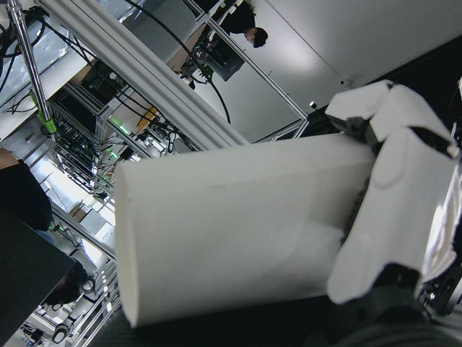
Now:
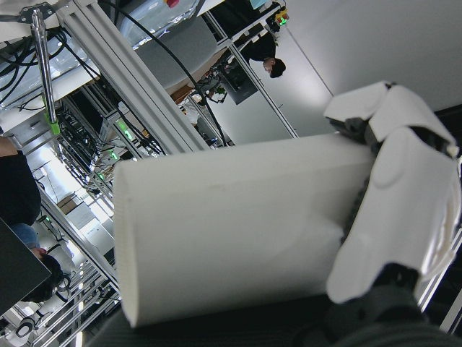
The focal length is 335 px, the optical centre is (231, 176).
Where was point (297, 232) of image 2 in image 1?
moved
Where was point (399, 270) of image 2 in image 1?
on the gripper
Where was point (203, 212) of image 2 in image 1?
moved
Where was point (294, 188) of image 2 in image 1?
moved
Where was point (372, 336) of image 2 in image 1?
on the gripper
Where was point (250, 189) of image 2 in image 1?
moved
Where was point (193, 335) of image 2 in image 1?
on the gripper
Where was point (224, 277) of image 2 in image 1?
moved
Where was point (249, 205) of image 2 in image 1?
moved
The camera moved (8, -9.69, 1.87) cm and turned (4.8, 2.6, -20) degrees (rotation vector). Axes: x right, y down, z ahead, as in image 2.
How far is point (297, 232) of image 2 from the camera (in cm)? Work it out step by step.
Same point in image 1: it moved, so can't triangulate
Depth ~ 10.2 cm
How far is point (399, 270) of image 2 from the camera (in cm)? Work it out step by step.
Same point in image 1: it moves with the camera, so can't triangulate
Depth ~ 8.5 cm
